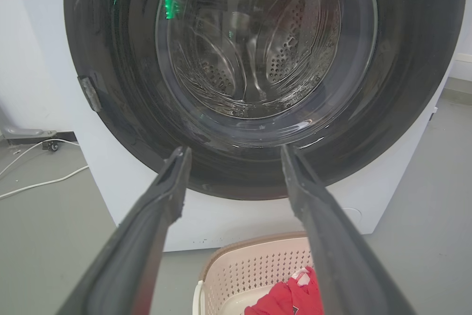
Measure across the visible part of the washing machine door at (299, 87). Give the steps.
True size ≈ 48.8 cm
Edge pixels: (81, 87), (435, 87)
Size in pixels = 435 − 81 = 354 px
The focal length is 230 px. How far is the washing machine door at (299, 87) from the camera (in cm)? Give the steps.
Distance from the camera = focal length × true size / size in pixels = 230 × 48.8 / 354 = 31.7 cm
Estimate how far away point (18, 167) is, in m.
0.914
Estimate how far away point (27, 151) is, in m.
0.981
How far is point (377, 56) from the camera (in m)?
0.329
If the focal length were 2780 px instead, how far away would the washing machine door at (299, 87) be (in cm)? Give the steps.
Distance from the camera = focal length × true size / size in pixels = 2780 × 48.8 / 354 = 383.2 cm
